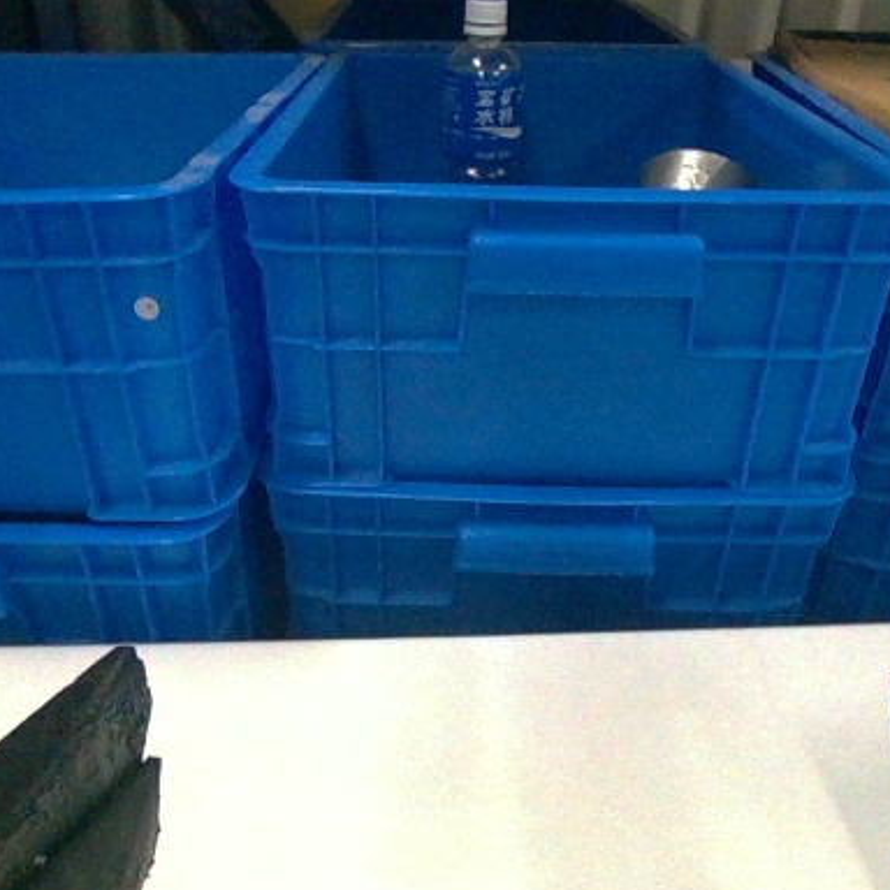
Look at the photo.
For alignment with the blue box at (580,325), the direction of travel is right.
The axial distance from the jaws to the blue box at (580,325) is 32.8 cm.
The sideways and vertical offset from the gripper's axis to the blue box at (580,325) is 5.2 cm right and 10.3 cm down.
